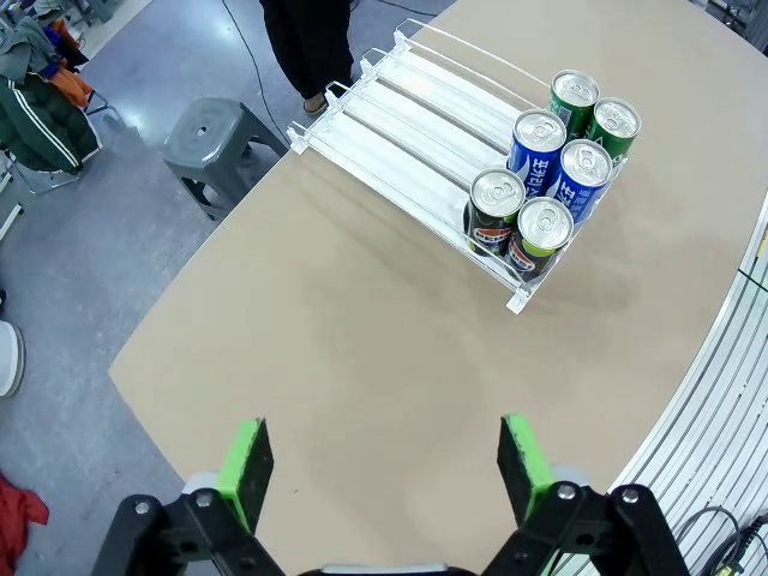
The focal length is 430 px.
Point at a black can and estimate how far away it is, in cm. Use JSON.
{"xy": [497, 195], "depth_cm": 38.7}
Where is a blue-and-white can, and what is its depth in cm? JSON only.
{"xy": [540, 135], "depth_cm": 37.7}
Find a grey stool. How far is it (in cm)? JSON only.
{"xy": [207, 143], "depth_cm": 119.6}
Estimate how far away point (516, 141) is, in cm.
38.4
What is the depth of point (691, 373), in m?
0.54
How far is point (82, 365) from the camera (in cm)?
153.8
